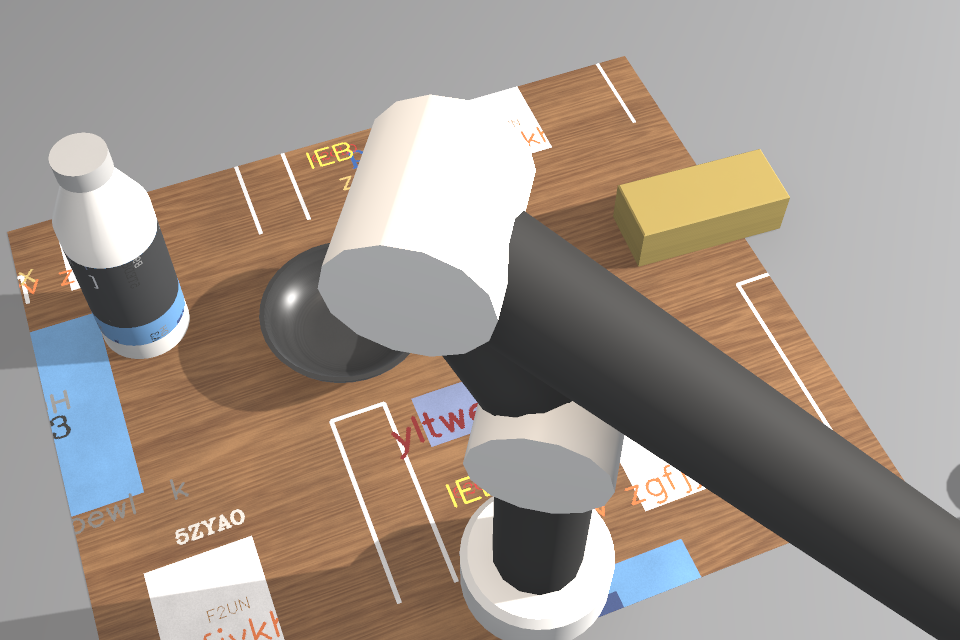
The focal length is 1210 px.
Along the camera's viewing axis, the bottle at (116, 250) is 65.0 centimetres out.
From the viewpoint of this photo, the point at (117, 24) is 90.1 centimetres away.
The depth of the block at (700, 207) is 76.1 centimetres.
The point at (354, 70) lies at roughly 87.5 centimetres from the camera.
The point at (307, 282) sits 75.4 centimetres from the camera.
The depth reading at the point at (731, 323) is 75.1 centimetres.
